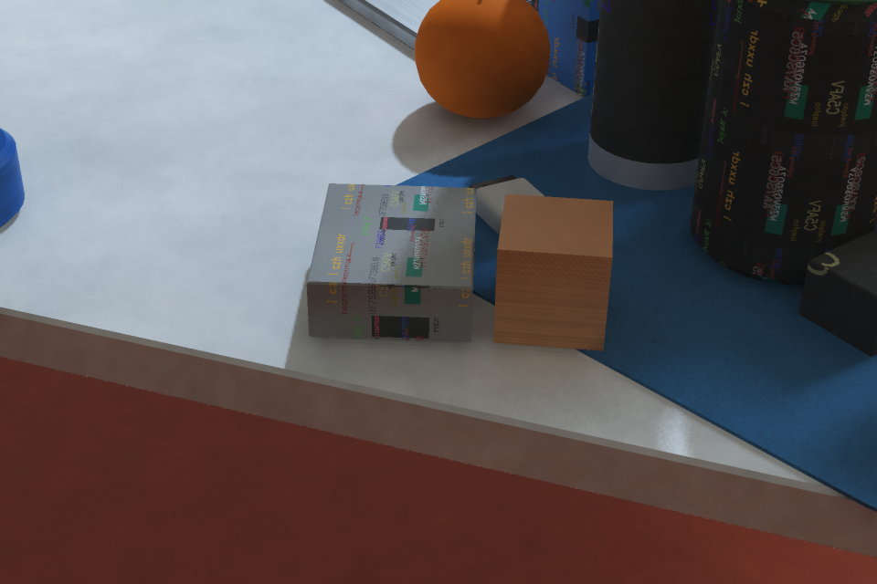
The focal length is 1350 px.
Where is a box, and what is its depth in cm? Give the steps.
Position in the image: (394, 264)
Edges: (312, 259), (473, 265)
Size in pixels = √((473 - 312)² + (265 - 259)²) = 161 px
True size ≈ 6.7 cm
Depth = focal length · true size / size in pixels = 1350 · 6.7 / 161 = 56.2 cm
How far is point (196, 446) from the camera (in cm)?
148.4
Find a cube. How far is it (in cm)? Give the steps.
Position in the image: (554, 272)
Edges: (547, 346), (559, 197)
Size in pixels = √((559 - 547)² + (346 - 197)²) = 149 px
True size ≈ 6.4 cm
Depth = focal length · true size / size in pixels = 1350 · 6.4 / 149 = 58.0 cm
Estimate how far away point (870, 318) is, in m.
0.554
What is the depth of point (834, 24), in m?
0.532
